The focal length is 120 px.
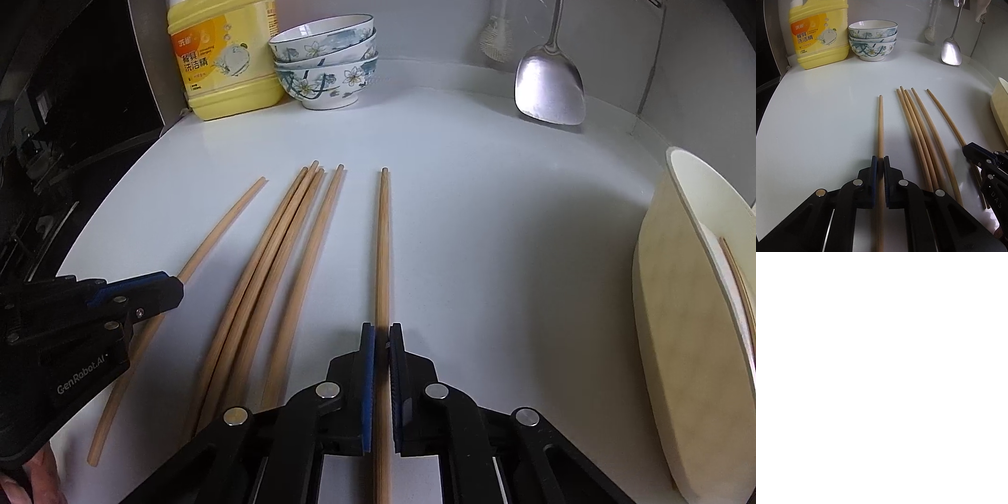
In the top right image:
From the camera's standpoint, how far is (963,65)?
1.217 ft

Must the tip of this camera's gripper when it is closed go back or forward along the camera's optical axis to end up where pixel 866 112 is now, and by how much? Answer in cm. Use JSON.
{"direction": "forward", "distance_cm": 4.1}

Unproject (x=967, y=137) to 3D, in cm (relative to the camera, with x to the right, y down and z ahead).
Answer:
(14.3, 1.7, 16.0)

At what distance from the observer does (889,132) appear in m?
0.153

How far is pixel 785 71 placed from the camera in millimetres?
242

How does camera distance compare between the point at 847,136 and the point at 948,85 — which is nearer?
the point at 847,136

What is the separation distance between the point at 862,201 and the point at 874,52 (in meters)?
0.271

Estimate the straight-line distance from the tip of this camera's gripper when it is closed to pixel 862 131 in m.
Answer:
0.045

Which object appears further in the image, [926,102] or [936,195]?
[926,102]

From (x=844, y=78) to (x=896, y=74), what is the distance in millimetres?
109

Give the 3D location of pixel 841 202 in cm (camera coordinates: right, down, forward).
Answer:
(-2.3, 4.3, 5.4)

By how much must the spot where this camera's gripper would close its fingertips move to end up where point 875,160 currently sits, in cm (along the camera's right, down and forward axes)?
(-0.4, -0.6, -1.9)

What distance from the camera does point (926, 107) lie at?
0.612 feet

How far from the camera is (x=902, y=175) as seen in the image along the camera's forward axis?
8.9 cm

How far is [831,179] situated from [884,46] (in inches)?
10.48

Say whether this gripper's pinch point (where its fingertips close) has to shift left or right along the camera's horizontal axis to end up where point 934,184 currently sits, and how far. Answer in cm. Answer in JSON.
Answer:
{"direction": "right", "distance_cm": 6.1}

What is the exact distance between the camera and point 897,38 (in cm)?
30.6

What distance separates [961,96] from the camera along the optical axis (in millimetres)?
225

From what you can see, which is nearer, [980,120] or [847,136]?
[847,136]

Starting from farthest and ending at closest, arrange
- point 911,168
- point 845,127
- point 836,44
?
1. point 836,44
2. point 845,127
3. point 911,168

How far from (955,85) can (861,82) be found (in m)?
0.230

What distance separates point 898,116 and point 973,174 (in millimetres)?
144

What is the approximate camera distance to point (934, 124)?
0.547 feet

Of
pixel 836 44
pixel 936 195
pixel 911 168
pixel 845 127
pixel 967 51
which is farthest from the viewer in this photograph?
pixel 967 51

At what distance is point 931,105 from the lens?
190 millimetres

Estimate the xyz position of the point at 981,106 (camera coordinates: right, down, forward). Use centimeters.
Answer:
(24.6, -5.0, 21.6)

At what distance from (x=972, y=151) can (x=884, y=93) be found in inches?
6.43
